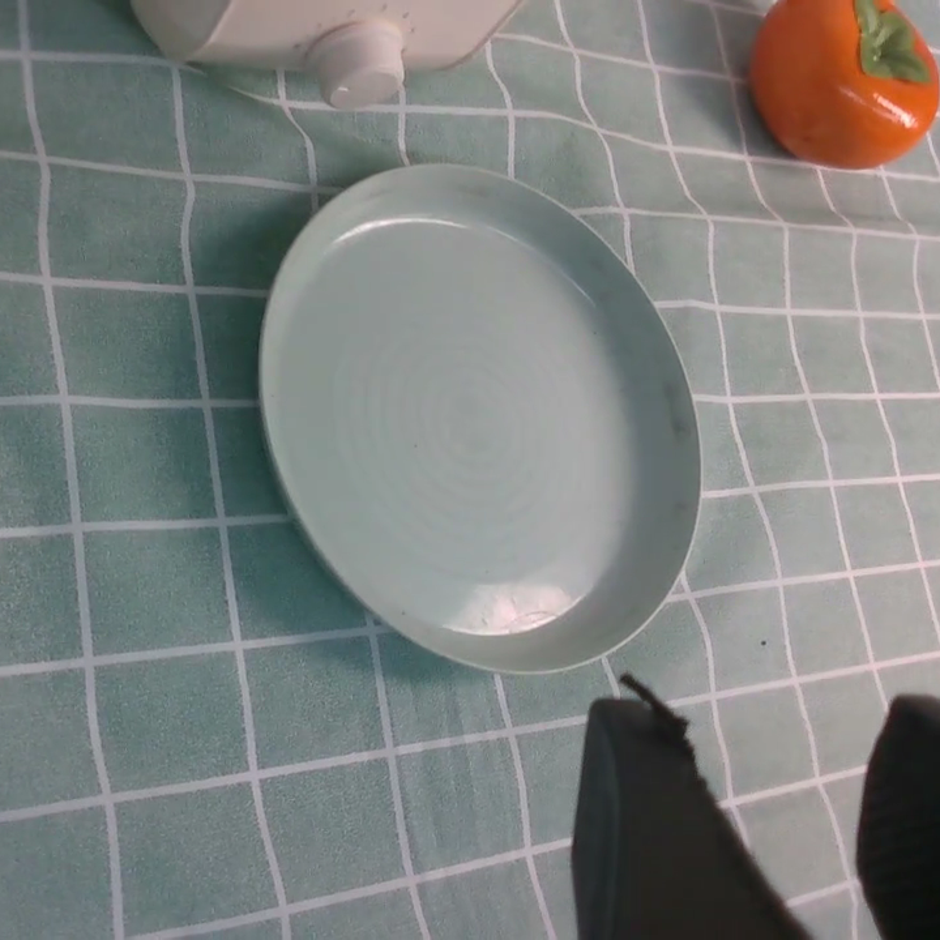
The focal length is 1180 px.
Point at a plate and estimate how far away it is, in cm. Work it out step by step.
Location: (477, 419)
Opposite edges: (328, 202), (630, 639)
Apparent span = sqrt((630 - 328)^2 + (639 - 202)^2) = 531 px
Real span: about 19.0 cm
Distance = focal length * real span / apparent span = 1180 * 19.0 / 531 = 42.2 cm
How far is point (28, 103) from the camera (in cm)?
37.3
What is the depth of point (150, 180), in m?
0.39
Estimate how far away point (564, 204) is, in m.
0.49
